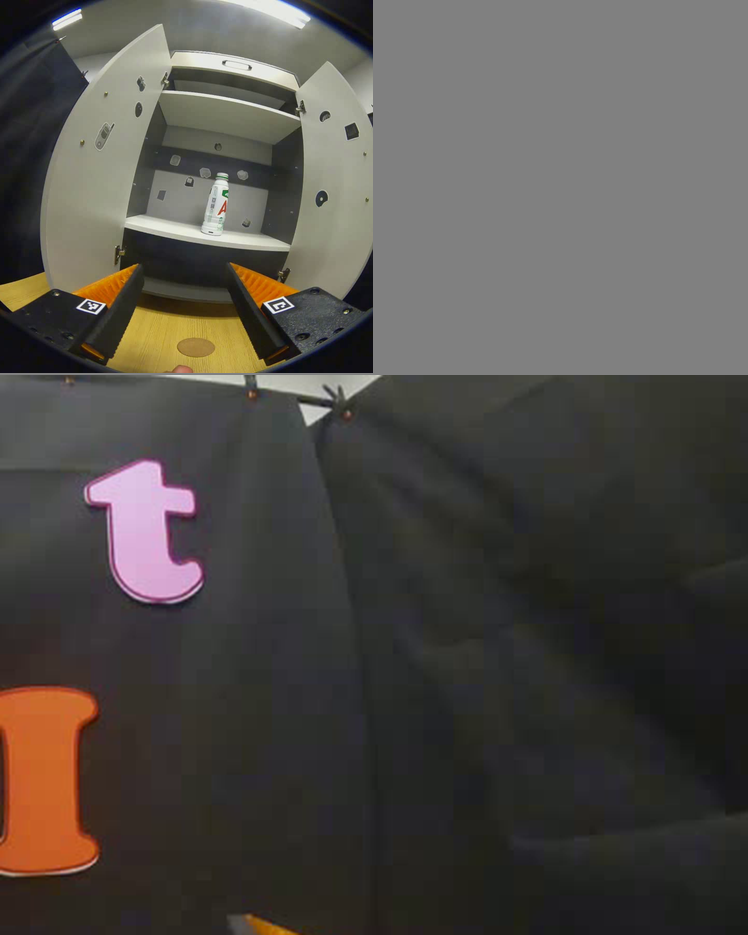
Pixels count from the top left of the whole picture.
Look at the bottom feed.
point x=201, y=815 camera distance (m) ... 0.798
point x=154, y=553 camera distance (m) ... 0.812
point x=86, y=483 camera distance (m) ... 0.784
point x=404, y=741 camera distance (m) ... 0.986
point x=528, y=629 camera distance (m) ... 0.892
